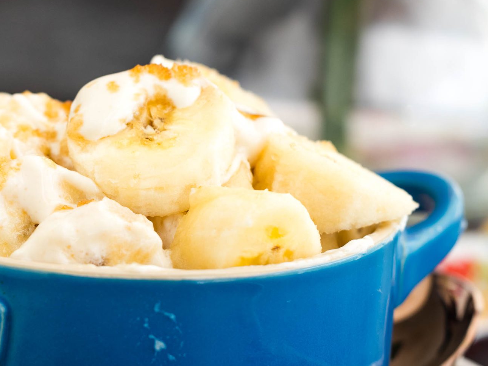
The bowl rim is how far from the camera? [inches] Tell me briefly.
12.2 inches from the camera.

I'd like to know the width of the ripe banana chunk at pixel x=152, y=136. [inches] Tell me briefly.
About 1.2 inches.

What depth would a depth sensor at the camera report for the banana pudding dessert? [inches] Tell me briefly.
I'd estimate 13.0 inches.

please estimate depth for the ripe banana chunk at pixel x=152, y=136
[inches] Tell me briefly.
Maybe 13.4 inches.

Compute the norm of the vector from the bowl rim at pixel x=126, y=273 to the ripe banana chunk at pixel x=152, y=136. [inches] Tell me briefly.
Just about 1.5 inches.

